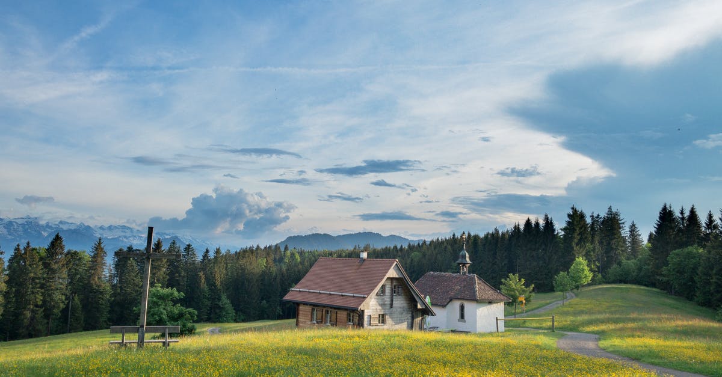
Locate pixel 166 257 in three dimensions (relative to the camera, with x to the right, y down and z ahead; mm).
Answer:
(-8589, 3027, 20859)

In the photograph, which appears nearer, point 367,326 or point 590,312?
point 367,326

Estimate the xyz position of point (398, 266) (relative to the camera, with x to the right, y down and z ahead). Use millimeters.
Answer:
(3305, 6986, 42219)

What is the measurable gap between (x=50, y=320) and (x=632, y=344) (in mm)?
79500

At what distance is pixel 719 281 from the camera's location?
65312 mm

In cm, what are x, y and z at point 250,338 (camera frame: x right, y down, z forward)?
(-608, 828, 2602)

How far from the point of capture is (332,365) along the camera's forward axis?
54.2ft

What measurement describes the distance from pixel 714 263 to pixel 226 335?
69.7 metres

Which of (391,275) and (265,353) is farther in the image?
(391,275)

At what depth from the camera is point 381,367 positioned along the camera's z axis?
16750 mm

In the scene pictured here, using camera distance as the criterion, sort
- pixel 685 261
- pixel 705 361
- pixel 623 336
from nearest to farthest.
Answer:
pixel 705 361 < pixel 623 336 < pixel 685 261

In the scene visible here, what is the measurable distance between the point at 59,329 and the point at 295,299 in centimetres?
5704

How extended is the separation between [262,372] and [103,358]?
251 inches

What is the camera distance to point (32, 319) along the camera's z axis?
71688 millimetres

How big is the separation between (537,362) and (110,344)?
18.8 meters

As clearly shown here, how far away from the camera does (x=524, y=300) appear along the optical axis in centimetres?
6794

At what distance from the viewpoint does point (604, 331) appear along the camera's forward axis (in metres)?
44.4

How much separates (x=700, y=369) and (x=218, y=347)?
22.6 metres

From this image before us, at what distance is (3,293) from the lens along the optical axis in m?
67.9

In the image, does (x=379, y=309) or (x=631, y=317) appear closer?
(x=379, y=309)

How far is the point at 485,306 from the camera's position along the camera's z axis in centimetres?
5041

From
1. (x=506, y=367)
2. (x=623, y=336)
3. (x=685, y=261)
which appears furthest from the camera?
(x=685, y=261)

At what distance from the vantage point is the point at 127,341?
67.1ft
